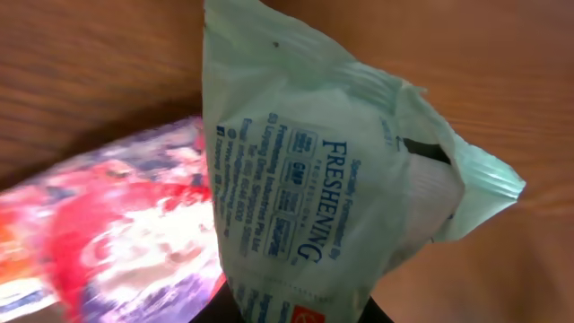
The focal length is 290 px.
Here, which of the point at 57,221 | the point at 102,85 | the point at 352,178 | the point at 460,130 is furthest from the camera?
the point at 460,130

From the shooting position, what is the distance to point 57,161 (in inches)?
7.60

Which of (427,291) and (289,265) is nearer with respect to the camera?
(289,265)

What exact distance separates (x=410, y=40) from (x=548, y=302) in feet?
1.126

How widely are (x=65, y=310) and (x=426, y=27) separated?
32.8 cm

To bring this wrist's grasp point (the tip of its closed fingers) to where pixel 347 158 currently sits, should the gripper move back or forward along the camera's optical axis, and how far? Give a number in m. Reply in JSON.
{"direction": "back", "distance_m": 0.036}

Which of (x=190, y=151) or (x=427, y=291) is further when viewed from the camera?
(x=427, y=291)

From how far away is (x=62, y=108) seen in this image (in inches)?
7.51

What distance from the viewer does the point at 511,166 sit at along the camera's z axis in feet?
0.973

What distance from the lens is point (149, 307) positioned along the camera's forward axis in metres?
0.162

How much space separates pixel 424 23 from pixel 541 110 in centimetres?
16.5

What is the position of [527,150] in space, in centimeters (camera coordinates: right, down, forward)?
(24.8, -1.2, 30.0)

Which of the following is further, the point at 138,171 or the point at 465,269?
the point at 465,269

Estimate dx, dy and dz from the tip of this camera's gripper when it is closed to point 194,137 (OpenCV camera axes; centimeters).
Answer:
(-5.2, -4.7, 6.6)

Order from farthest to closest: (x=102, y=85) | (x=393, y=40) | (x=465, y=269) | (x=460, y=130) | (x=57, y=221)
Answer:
(x=465, y=269) > (x=460, y=130) > (x=393, y=40) > (x=102, y=85) > (x=57, y=221)

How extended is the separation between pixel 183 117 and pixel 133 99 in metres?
0.035

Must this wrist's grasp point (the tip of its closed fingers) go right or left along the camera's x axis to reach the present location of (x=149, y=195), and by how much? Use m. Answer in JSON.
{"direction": "left", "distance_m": 0.075}

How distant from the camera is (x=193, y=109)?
8.34 inches

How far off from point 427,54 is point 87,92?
270 millimetres

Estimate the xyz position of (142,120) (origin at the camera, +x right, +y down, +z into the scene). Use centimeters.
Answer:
(-10.3, -2.9, 20.4)

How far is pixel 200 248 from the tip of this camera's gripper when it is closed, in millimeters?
87

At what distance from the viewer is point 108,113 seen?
0.198 metres

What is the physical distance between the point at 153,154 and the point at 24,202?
2.56 inches

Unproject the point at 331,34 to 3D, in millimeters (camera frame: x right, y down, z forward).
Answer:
(34, -102, 232)

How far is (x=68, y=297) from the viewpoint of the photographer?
0.504ft

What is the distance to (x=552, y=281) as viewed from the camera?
0.333m

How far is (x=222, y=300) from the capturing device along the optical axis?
0.062m
